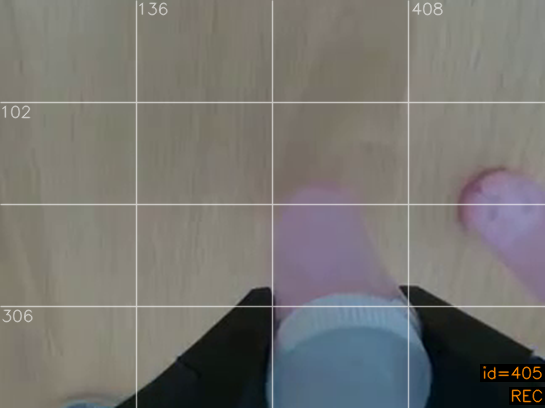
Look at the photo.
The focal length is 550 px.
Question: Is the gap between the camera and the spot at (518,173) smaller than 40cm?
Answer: Yes.

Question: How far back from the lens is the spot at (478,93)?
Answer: 14.7cm.

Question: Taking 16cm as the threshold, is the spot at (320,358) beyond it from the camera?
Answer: No.

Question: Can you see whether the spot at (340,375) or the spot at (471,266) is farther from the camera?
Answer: The spot at (471,266).

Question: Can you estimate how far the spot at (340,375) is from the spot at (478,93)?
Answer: 9.7cm.

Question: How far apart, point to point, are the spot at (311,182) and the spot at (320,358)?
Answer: 7.6cm.

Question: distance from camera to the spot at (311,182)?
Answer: 15.0cm.

